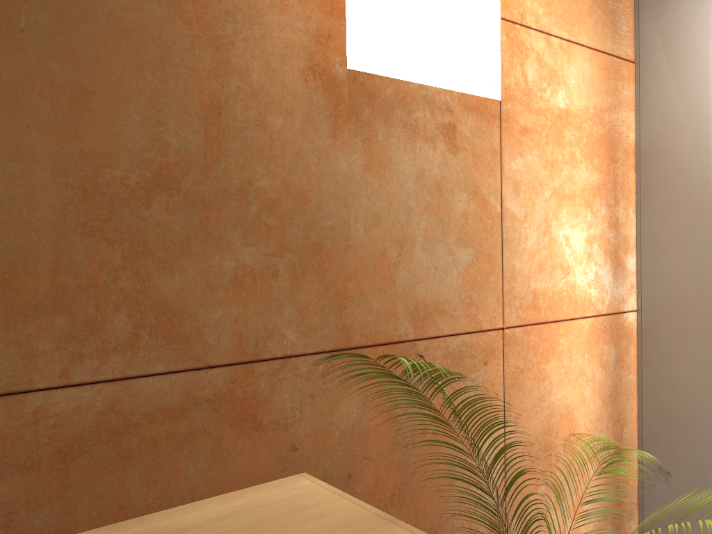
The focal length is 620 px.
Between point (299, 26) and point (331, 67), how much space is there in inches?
4.9

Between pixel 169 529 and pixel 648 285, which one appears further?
pixel 648 285

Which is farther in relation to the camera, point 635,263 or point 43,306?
point 635,263

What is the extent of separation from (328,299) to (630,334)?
1.44 metres

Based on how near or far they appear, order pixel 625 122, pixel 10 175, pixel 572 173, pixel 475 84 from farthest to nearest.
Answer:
pixel 625 122 → pixel 572 173 → pixel 475 84 → pixel 10 175

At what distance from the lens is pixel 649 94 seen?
2.36 meters

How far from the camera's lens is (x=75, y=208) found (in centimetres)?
118

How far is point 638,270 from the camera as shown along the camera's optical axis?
2.42 m

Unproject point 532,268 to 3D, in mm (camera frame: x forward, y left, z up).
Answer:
(2031, -583, -3)

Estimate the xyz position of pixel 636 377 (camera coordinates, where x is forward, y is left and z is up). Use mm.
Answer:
(2432, -1106, -437)

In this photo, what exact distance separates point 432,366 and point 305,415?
1.67 feet

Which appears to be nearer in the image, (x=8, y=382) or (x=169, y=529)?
(x=8, y=382)

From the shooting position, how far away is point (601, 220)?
89.6 inches

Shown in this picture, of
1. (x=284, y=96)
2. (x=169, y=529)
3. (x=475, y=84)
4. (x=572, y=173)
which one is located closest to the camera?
(x=169, y=529)

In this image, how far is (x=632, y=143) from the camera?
241cm

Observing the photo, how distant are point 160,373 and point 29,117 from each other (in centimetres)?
55

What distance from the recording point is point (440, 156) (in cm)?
177

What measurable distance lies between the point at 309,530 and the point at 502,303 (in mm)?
1015

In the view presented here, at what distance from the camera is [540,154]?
205 cm

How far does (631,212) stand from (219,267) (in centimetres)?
174

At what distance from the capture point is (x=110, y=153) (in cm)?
122

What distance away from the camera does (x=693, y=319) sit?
2.26 metres

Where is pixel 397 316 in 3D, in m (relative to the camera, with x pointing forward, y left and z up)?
(1.67, -0.11, -0.14)
